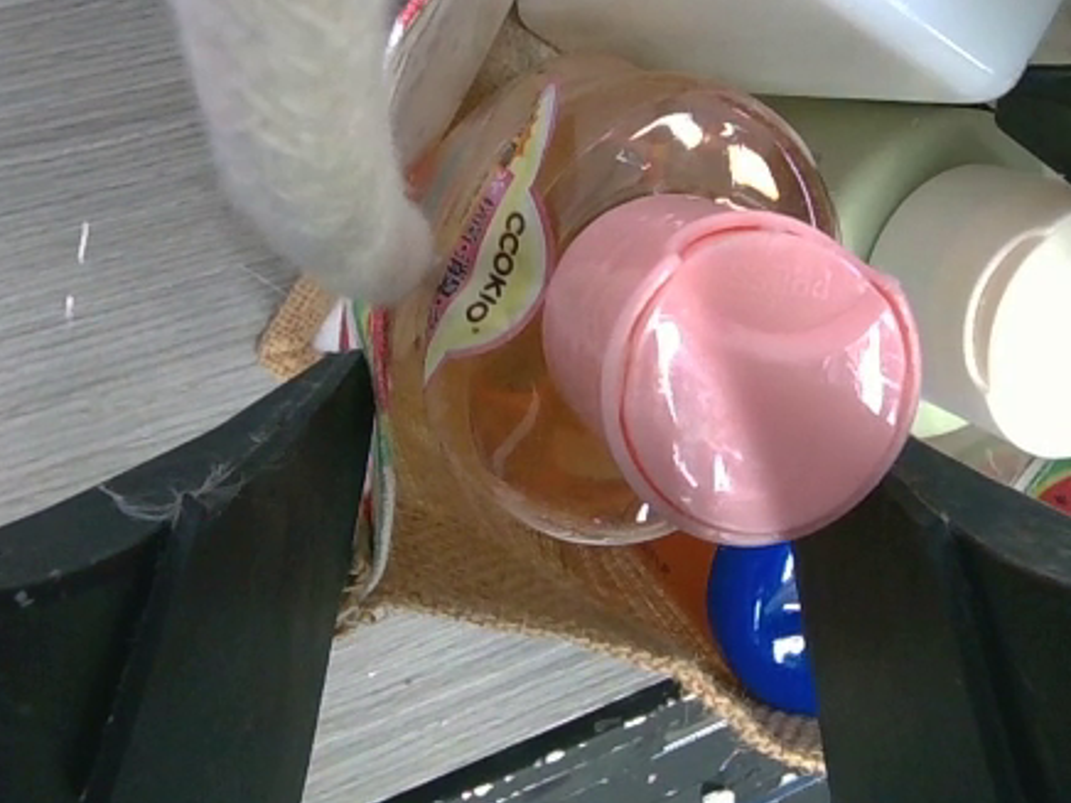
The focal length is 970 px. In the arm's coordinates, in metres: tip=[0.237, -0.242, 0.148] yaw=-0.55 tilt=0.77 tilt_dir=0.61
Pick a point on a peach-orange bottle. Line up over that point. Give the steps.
Peach-orange bottle: at (524, 227)
Where the gripper would land: (398, 241)
Error right in the picture ≈ -0.016 m, ignoring height (the point only appears right of the landing spot because of the viewpoint)
Error up in the picture ≈ 0.028 m
Picture right, in the arm's axes = (cos(yaw), sin(yaw)) = (cos(-0.55), sin(-0.55)) = (0.853, -0.523)
Picture up, in the arm's axes = (-sin(yaw), cos(yaw)) = (0.523, 0.853)
Move = error right × picture right + error up × picture up = -0.016 × (0.853, -0.523) + 0.028 × (0.523, 0.853) = (0.001, 0.032) m
Target = tip + move = (0.237, -0.242) + (0.001, 0.032) = (0.238, -0.210) m
Length of the move = √(0.001² + 0.032²) = 0.032 m
Already lined up (within 0.02 m)? 0.032 ≥ 0.02, so no
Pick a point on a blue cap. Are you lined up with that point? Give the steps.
Blue cap: at (745, 627)
Where the gripper would land: (398, 241)
Error right in the picture ≈ 0.038 m
Error up in the picture ≈ -0.054 m
Picture right, in the arm's axes = (cos(yaw), sin(yaw)) = (cos(-0.55), sin(-0.55)) = (0.853, -0.523)
Picture up, in the arm's axes = (-sin(yaw), cos(yaw)) = (0.523, 0.853)
Move = error right × picture right + error up × picture up = 0.038 × (0.853, -0.523) + (-0.054) × (0.523, 0.853) = (0.004, -0.066) m
Target = tip + move = (0.237, -0.242) + (0.004, -0.066) = (0.241, -0.308) m
Length of the move = √(0.004² + (-0.066)²) = 0.066 m
Lined up (within 0.02 m)? 0.066 ≥ 0.02, so no
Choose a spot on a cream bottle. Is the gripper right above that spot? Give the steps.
Cream bottle: at (1052, 315)
Where the gripper would land: (398, 241)
Error right in the picture ≈ 0.078 m
Error up in the picture ≈ 0.008 m, ignoring height (the point only appears below the landing spot because of the viewpoint)
Picture right, in the arm's axes = (cos(yaw), sin(yaw)) = (cos(-0.55), sin(-0.55)) = (0.853, -0.523)
Picture up, in the arm's axes = (-sin(yaw), cos(yaw)) = (0.523, 0.853)
Move = error right × picture right + error up × picture up = 0.078 × (0.853, -0.523) + 0.008 × (0.523, 0.853) = (0.071, -0.034) m
Target = tip + move = (0.237, -0.242) + (0.071, -0.034) = (0.308, -0.276) m
Length of the move = √(0.071² + (-0.034)²) = 0.079 m
Lined up (within 0.02 m)? 0.079 ≥ 0.02, so no
